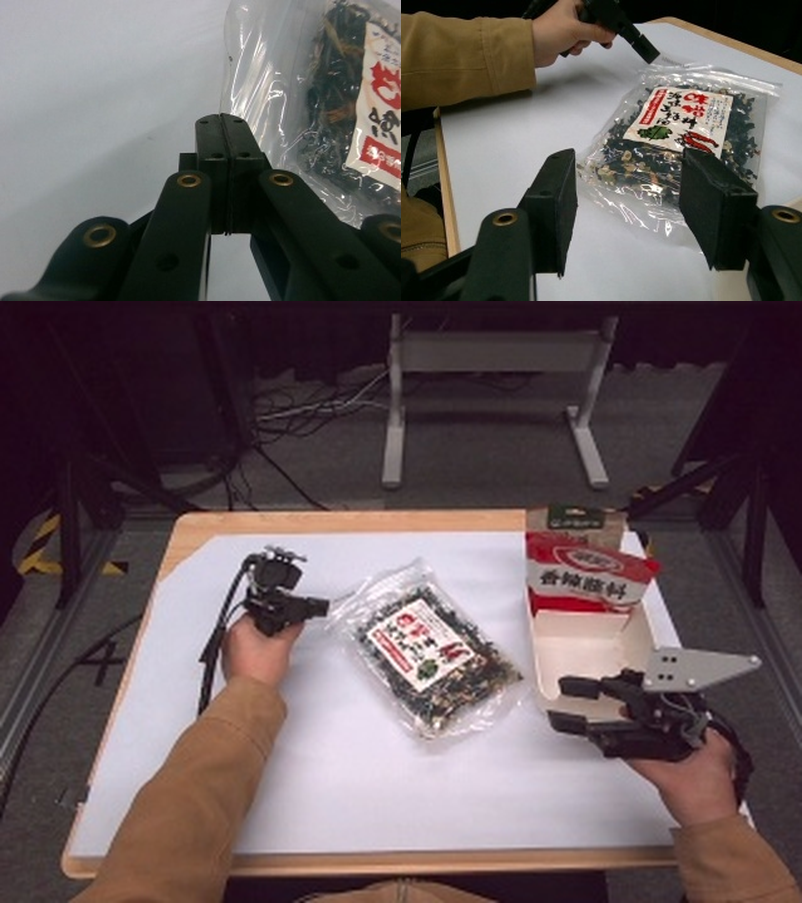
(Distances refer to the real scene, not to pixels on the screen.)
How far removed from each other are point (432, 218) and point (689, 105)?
338 mm

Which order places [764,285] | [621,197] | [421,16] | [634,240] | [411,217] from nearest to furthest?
[764,285]
[634,240]
[621,197]
[411,217]
[421,16]

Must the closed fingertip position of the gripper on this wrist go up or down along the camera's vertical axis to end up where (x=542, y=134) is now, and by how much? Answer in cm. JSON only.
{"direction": "up", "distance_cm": 2.7}

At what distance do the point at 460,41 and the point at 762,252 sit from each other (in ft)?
1.300

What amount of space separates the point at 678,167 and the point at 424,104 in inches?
13.66

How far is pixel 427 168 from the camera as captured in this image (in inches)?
51.80

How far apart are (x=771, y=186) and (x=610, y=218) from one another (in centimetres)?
16.1

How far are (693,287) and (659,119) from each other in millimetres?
180

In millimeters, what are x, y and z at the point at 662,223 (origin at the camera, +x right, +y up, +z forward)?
(55, -66, 244)

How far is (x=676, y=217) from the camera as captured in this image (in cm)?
23.9

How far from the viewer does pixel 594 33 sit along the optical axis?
37.9cm

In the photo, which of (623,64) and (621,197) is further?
(623,64)

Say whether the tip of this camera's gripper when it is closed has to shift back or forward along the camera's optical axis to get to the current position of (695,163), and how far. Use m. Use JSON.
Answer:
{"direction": "back", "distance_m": 0.024}

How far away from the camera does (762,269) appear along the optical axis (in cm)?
6.5

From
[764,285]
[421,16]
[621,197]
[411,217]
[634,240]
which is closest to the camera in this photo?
[764,285]

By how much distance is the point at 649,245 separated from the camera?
0.231m

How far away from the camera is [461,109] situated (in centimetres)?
42.2

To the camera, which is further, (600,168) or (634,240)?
(600,168)

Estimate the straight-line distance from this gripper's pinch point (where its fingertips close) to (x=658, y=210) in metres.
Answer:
0.145

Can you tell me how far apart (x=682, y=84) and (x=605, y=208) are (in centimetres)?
23.0

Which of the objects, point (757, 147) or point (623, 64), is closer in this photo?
point (757, 147)

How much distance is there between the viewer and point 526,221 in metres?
0.067

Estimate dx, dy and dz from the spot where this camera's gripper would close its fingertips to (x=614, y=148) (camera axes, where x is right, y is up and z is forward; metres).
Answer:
(0.003, 0.009, 0.179)

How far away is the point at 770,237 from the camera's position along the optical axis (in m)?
0.060

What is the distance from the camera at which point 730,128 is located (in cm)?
29.9

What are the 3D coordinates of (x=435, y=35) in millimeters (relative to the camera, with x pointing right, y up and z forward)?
(-207, 143, 341)

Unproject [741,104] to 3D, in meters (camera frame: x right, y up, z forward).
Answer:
(0.176, 0.058, 0.339)
